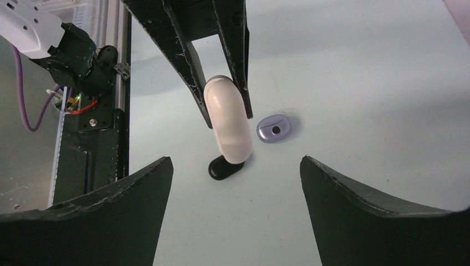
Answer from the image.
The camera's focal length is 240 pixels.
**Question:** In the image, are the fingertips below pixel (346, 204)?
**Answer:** no

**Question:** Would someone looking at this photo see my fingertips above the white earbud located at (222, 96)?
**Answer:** no

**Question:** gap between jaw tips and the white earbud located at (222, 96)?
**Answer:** roughly 4.4 cm

